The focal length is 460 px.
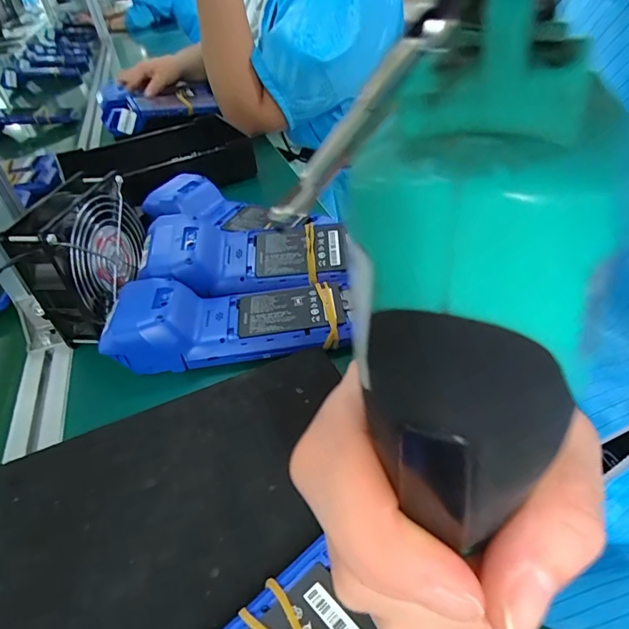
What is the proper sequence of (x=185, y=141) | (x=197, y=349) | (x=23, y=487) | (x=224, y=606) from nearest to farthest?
(x=224, y=606), (x=23, y=487), (x=197, y=349), (x=185, y=141)

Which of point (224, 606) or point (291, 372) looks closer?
point (224, 606)

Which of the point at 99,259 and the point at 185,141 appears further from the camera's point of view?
the point at 185,141

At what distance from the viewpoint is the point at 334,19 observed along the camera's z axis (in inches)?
28.84

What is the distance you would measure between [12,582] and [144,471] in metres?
0.087

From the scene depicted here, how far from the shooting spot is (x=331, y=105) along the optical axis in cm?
80.9

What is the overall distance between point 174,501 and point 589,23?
1.064 feet

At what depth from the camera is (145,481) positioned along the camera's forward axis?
29.2 centimetres

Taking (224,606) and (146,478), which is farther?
(146,478)

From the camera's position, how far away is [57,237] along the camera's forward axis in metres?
0.358

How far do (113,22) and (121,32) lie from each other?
140 mm

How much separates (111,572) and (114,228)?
11.14 inches

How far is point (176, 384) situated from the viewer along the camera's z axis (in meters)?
0.374

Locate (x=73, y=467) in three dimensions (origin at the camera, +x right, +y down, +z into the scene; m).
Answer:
(-0.163, 0.104, 0.307)

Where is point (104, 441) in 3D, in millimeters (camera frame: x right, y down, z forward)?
(-150, 91, 326)

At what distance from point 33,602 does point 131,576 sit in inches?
2.06

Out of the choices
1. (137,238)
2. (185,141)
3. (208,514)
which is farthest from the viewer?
(185,141)

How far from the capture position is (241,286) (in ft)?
1.451

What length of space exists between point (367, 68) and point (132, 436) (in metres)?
0.734

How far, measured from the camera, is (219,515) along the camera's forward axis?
270mm

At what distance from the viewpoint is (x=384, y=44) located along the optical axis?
0.804m

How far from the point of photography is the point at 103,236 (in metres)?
0.406

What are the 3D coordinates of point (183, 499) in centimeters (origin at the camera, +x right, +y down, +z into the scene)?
(-8.1, 11.5, 27.9)
